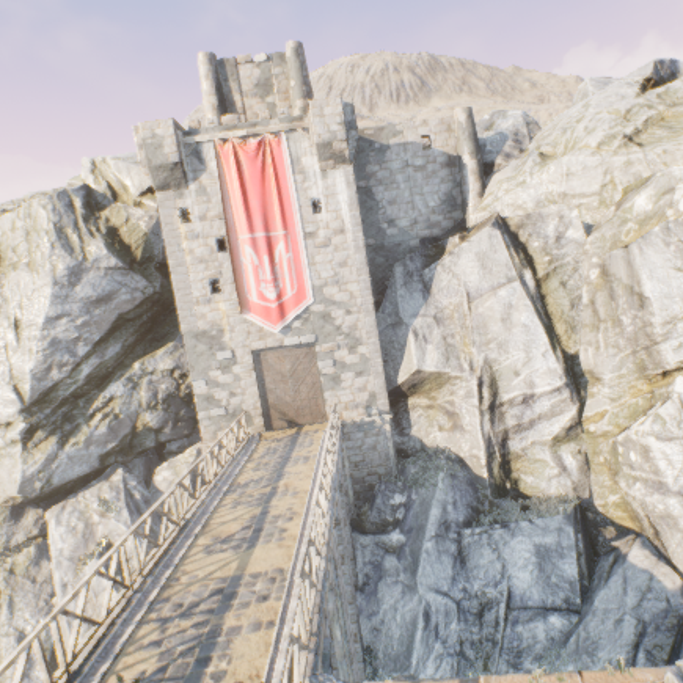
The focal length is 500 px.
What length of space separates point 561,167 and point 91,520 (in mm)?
27075

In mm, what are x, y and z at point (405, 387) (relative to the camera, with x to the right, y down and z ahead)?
(3237, 2198, 24393)

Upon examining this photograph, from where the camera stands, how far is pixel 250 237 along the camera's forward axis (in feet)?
76.7

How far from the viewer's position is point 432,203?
85.9 feet

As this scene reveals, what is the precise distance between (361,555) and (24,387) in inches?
659

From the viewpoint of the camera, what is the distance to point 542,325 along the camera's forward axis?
21423mm

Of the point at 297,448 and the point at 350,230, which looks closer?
the point at 297,448

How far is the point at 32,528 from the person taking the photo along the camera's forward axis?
24928 mm

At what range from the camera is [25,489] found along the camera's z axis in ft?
78.6

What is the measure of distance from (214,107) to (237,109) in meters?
1.26

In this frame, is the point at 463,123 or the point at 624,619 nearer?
the point at 624,619

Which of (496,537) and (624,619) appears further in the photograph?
(496,537)

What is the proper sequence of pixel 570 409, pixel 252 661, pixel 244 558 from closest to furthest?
pixel 252 661, pixel 244 558, pixel 570 409

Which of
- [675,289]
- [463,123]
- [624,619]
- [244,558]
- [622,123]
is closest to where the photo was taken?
[244,558]

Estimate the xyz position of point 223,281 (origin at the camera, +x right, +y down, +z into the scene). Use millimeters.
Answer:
(-5350, -2803, 23935)

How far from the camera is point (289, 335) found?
2407 centimetres

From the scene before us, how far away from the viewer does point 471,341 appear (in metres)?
23.1

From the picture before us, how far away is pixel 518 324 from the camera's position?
21992 millimetres

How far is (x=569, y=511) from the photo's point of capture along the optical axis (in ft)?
60.4

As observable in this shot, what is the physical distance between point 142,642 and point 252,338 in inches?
605

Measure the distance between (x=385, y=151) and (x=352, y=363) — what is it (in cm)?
1128

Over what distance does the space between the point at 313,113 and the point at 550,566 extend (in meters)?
21.0

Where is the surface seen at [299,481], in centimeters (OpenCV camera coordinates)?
(-134, 465, 1706)
